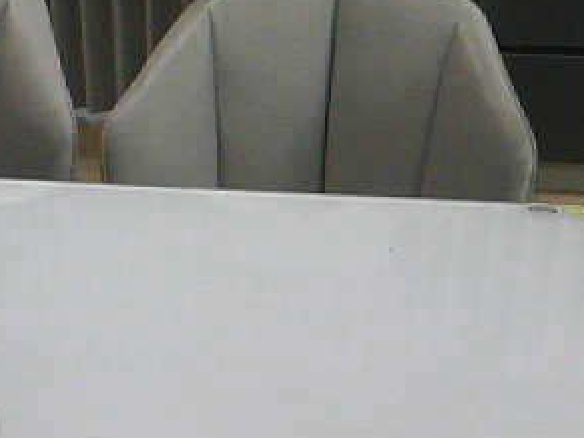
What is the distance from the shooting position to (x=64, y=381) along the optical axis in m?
0.56

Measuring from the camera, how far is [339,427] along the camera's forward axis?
0.52 metres

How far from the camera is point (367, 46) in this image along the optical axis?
1161 mm

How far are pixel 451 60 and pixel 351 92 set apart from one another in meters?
0.12

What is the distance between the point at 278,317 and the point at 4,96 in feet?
2.03

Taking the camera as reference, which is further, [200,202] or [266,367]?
[200,202]

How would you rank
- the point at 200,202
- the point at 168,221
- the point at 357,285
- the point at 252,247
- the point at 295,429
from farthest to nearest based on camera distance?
the point at 200,202
the point at 168,221
the point at 252,247
the point at 357,285
the point at 295,429

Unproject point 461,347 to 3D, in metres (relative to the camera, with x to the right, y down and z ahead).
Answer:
(0.106, 0.081, 0.614)

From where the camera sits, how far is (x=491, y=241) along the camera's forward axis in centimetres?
79.6

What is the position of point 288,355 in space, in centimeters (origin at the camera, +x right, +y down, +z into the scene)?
(-0.2, 8.4, 59.7)

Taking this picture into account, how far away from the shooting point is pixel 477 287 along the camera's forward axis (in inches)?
27.69

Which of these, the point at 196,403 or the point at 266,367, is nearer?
the point at 196,403

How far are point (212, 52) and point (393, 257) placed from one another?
1.617 ft

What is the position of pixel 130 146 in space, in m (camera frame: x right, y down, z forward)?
(-0.182, -0.082, 1.107)

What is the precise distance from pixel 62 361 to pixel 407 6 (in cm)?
70.9

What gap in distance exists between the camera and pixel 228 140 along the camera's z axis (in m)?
1.17

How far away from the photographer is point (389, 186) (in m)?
1.16

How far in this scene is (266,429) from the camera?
51.4cm

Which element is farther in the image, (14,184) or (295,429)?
(14,184)

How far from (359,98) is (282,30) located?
122 mm

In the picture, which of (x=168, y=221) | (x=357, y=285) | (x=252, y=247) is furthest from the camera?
(x=168, y=221)

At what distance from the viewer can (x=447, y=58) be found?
111.8 centimetres

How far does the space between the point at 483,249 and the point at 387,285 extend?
11.3 cm
